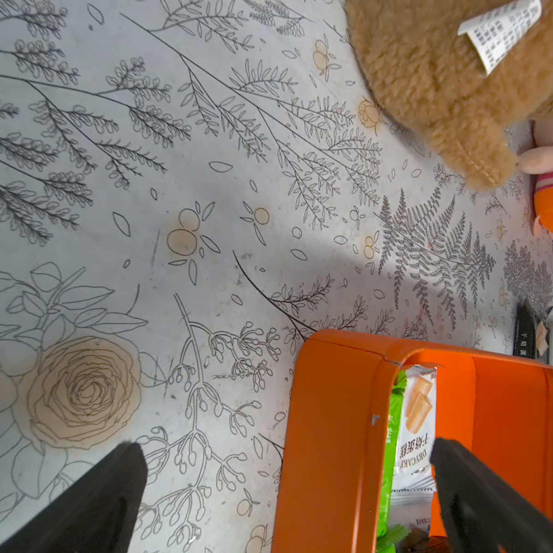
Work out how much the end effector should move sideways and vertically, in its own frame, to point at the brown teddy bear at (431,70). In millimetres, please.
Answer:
76 millimetres right / 105 millimetres up
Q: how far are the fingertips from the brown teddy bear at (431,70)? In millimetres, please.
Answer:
180 millimetres
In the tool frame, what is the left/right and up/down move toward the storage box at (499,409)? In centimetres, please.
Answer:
16.9 centimetres right / 10.7 centimetres down
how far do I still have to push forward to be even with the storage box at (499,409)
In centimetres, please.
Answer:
11.0 centimetres
